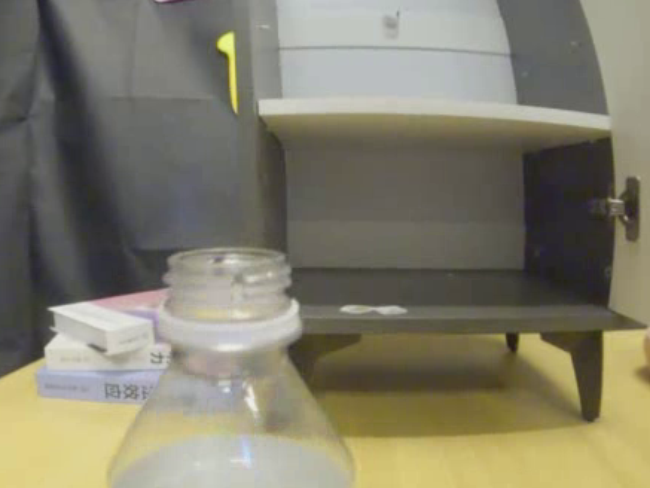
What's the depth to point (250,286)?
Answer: 10.9 cm
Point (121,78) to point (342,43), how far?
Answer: 63.8 cm
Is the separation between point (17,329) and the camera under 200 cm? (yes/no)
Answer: yes
